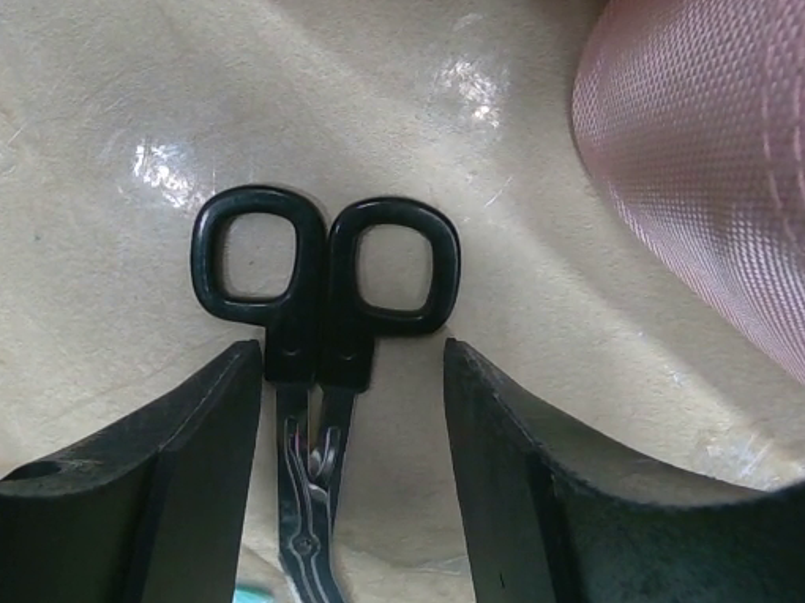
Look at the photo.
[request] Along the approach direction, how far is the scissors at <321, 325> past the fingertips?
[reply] Approximately 0.6 cm
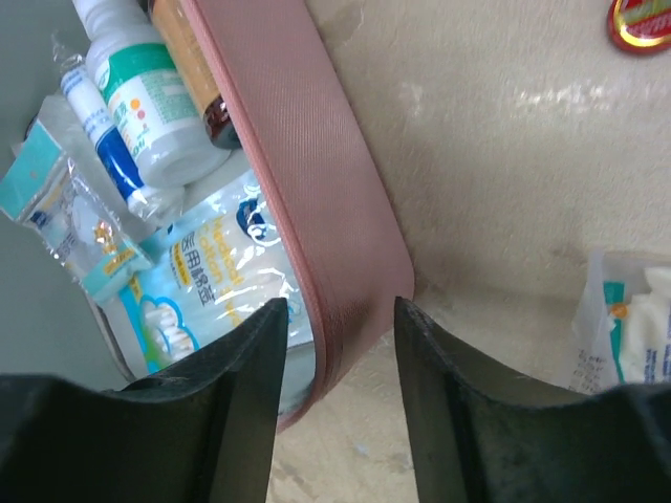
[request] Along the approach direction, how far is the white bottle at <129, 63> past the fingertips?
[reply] Approximately 10.3 cm
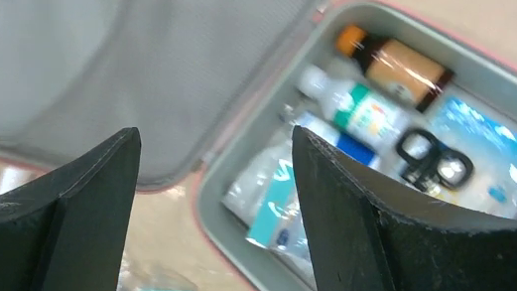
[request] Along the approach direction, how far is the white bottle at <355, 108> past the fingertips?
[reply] Approximately 12.6 cm
